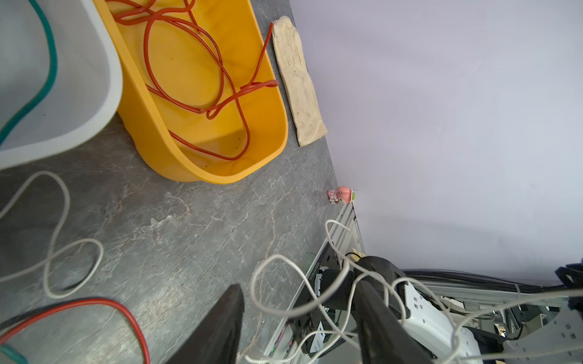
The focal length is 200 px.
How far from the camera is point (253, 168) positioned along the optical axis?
0.638 feet

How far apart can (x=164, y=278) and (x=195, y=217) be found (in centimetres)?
5.5

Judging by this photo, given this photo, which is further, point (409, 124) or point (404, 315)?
point (409, 124)

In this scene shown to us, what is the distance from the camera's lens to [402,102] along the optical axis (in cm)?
50.3

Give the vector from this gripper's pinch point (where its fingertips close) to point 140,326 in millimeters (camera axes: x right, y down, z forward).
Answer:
(-119, 55, 63)

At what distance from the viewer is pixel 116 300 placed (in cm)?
14.8

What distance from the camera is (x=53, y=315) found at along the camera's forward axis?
4.87 inches

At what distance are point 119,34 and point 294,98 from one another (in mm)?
320

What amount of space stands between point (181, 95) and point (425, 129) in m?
0.523

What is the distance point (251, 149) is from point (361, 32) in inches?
17.04

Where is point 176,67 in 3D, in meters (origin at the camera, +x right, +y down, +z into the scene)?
(-0.123, -0.108, 0.211)

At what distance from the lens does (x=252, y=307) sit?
254mm

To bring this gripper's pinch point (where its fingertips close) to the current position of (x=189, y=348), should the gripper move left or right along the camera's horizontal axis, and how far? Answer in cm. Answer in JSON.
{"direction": "left", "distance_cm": 3.0}

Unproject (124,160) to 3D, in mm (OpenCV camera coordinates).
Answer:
(-138, -15, 165)

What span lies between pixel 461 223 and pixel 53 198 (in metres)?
0.725

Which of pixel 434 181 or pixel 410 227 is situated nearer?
pixel 434 181

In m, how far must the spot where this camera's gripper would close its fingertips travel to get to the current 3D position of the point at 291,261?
0.255

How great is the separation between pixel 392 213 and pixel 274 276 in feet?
1.461

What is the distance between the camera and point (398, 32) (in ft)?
1.528

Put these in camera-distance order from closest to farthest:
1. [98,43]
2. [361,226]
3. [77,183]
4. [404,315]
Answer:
[98,43] < [77,183] < [404,315] < [361,226]

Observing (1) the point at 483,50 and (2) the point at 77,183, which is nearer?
(2) the point at 77,183

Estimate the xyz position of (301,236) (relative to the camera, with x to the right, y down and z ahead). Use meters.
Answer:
(0.012, 0.098, 0.374)

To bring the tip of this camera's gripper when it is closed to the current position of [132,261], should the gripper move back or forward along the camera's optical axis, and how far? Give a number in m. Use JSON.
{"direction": "forward", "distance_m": 0.065}

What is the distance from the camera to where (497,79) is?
16.58 inches

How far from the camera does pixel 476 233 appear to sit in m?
0.530

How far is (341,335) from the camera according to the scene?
36.7cm

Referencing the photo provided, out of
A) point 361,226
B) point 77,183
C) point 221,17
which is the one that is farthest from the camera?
point 361,226
